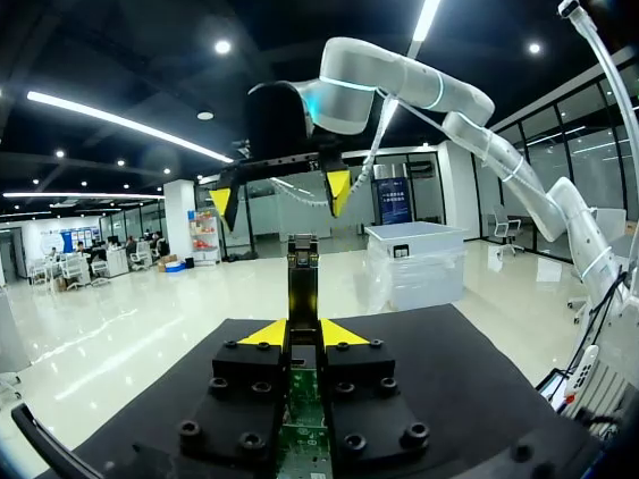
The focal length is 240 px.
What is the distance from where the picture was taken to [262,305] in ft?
9.543

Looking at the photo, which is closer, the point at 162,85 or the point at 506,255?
the point at 162,85

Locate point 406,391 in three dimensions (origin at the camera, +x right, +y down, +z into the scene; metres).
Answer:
(0.147, 0.252, 0.320)

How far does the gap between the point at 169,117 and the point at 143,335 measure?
2.916 meters

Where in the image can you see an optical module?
(304, 410)

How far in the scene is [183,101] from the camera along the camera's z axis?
7.697ft

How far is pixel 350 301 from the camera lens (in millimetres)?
2811

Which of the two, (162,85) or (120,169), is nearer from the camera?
(162,85)

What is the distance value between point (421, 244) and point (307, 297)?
2.354 m

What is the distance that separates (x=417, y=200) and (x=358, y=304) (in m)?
3.802

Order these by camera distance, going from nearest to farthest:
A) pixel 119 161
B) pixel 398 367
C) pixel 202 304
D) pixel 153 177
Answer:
pixel 398 367 < pixel 202 304 < pixel 119 161 < pixel 153 177

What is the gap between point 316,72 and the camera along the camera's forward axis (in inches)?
92.22

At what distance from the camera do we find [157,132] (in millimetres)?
2392

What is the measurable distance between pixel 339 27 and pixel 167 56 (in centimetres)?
170.8

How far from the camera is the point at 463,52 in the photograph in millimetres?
1730

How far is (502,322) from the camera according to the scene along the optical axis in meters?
1.618

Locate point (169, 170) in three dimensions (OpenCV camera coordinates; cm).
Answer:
(-363.1, -164.8, 481.2)

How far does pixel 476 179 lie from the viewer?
484.9cm
